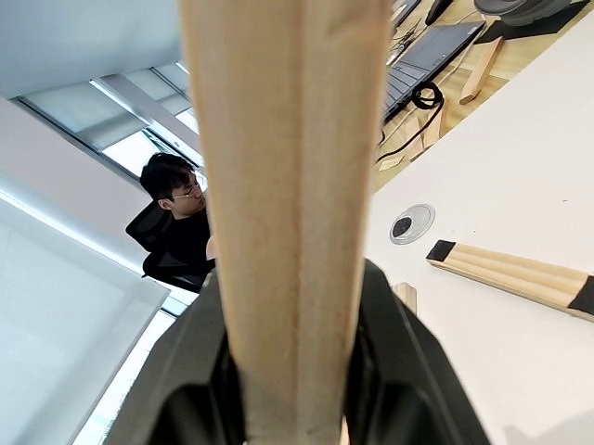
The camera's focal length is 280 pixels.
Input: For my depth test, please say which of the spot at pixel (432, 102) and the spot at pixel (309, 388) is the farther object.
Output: The spot at pixel (432, 102).
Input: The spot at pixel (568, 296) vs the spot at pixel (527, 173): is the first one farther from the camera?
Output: Nope.
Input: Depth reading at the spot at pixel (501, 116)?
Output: Roughly 12.4 in.
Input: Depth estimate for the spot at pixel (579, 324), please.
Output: Roughly 6.2 in.
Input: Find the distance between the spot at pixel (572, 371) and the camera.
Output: Roughly 5.8 in.
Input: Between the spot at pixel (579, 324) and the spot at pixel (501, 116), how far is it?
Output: Roughly 10.0 in.
